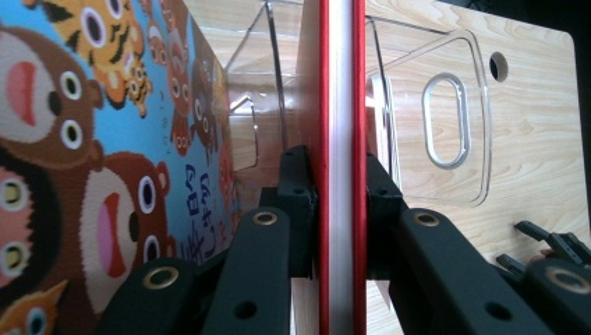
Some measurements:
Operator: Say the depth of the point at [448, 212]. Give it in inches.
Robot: 17in.
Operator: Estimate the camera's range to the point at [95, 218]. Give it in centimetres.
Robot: 7cm.
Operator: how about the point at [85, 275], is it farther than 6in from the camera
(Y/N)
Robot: N.
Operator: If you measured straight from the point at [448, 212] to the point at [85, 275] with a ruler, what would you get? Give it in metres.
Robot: 0.44m.
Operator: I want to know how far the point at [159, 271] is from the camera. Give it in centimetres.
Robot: 6cm.
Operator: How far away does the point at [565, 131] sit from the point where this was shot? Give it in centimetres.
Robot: 57cm.
